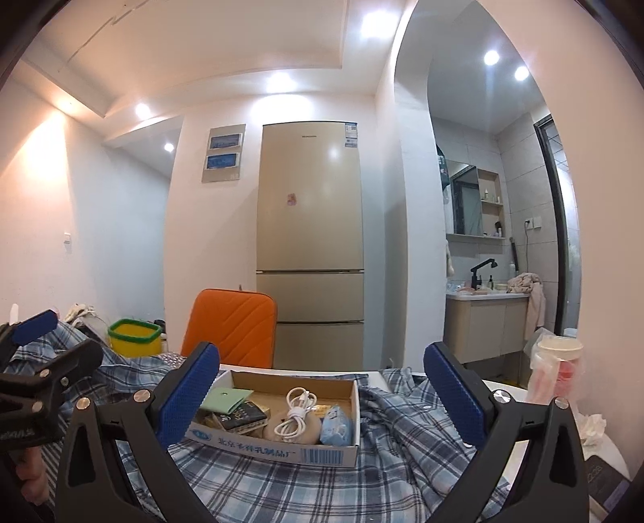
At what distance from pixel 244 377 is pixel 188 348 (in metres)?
0.401

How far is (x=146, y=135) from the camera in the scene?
1880 mm

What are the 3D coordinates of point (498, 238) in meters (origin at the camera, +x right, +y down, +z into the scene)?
(1.445, -0.266, 1.638)

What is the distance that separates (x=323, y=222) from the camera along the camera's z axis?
117.6cm

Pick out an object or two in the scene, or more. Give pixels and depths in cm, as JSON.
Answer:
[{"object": "open cardboard box", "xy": [282, 445], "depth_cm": 23.0}]

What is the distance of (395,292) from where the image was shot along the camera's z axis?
4.785 ft

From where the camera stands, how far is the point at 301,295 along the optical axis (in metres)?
1.171

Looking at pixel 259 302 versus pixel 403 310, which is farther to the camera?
pixel 403 310

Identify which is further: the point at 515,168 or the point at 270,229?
the point at 515,168

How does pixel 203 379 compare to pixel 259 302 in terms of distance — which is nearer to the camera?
pixel 203 379

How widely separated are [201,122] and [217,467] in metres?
2.308

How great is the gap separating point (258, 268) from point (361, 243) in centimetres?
51.3

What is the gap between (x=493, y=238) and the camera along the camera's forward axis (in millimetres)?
1637

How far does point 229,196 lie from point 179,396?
1826 mm

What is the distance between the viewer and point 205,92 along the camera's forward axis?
5.055 ft

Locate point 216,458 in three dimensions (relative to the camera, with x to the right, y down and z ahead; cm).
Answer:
(-13.3, 23.7, 22.4)

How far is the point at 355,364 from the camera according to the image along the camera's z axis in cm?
117.1

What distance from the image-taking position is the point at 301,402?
31.4cm
